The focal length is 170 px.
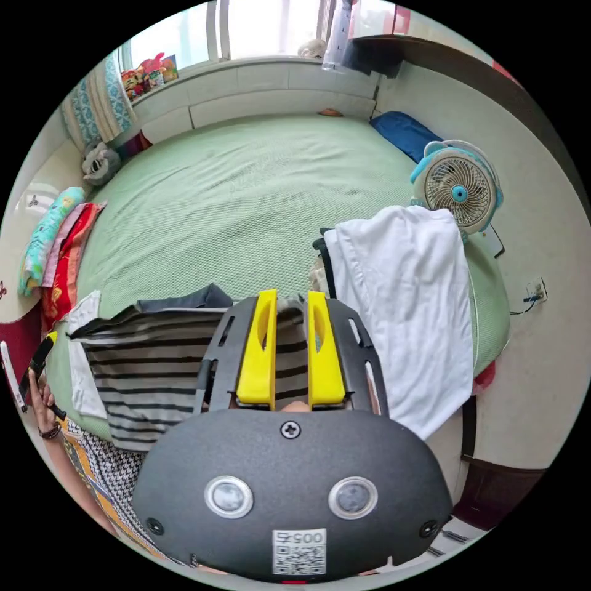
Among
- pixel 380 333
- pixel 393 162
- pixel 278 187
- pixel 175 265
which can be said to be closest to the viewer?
pixel 380 333

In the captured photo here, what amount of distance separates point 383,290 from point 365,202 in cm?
39.1

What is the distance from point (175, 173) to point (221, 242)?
0.576 m

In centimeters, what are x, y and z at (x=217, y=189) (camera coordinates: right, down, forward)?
(-27.6, -37.4, 48.7)

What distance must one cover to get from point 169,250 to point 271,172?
0.433 metres

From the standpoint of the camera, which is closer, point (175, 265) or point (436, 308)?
point (436, 308)

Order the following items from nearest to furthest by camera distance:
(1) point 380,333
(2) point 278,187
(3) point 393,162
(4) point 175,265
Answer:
(1) point 380,333 < (4) point 175,265 < (2) point 278,187 < (3) point 393,162

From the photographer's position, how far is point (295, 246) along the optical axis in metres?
0.410

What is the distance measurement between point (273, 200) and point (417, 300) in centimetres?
45.4

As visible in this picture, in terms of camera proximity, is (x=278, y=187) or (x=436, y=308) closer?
(x=436, y=308)

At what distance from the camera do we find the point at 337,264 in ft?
0.844

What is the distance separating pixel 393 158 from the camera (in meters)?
0.626

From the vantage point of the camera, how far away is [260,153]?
22.98 inches

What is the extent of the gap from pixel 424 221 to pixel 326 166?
47.4 cm

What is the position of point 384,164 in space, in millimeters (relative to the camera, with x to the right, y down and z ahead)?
(399, -616, 590)

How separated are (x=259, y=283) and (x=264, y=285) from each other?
1.3 cm

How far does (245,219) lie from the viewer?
1.426 feet

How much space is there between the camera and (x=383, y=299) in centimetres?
22.8

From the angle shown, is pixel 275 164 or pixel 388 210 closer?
pixel 388 210

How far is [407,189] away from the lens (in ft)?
1.741

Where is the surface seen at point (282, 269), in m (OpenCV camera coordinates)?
(-0.036, -0.065, 0.391)

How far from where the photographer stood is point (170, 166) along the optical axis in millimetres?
569

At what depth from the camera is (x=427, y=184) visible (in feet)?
1.233
